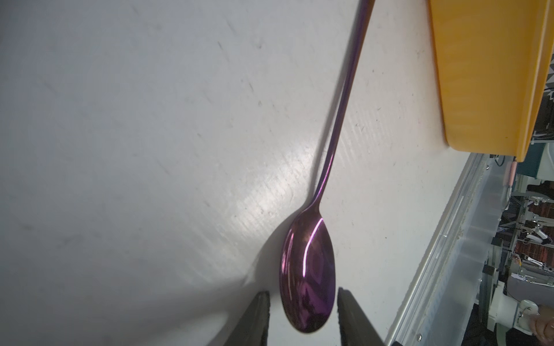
What's the range from the camera to the spot at pixel (371,200)? Roughly is fine. Answer in a sentence.
Measured from the camera, the spot at pixel (371,200) is 15cm away.
How far back from the lens is the storage box located at (479,75)? Roughly is fine. Answer in a sentence.
In camera coordinates, the storage box located at (479,75) has a depth of 16cm.
is the camera less than 20cm away from the spoon located at (308,263)
Yes
